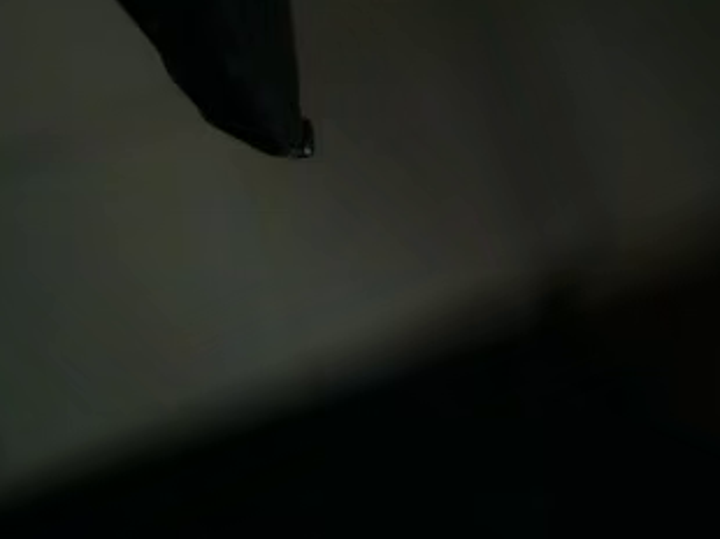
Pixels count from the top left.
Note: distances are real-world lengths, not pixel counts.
The direct distance between the point at column 70, row 233 and the point at column 175, row 254 works out to 3.9 in.
In this image, the depth of the point at column 175, row 254 is roughly 34.4 in.
The distance from the camera to the point at column 549, row 47 comes out to 33.0 in.
The distance separating the point at column 474, row 200 and the point at column 42, row 217 is roughly 15.7 in.
The point at column 42, row 217 lies at roughly 34.9 in from the camera.
The depth of the point at column 70, row 233 is 34.8 in.
The point at column 474, row 200 lies at roughly 33.4 in from the camera.
distance from the point at column 549, row 47 to the point at column 5, row 203 is roughly 20.6 in
